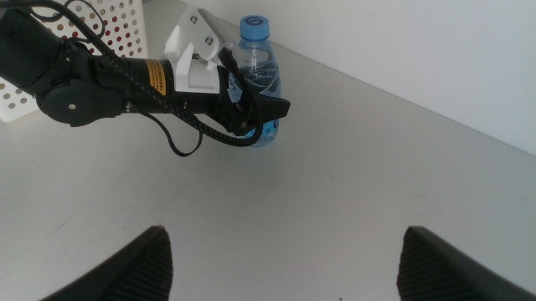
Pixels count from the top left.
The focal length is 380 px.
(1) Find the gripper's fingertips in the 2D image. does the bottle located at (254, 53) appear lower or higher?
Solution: Higher.
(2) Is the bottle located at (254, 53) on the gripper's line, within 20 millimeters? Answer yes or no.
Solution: No.
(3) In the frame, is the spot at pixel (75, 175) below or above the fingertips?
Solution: Above.
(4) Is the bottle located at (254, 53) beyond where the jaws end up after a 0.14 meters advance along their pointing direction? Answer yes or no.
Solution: Yes.
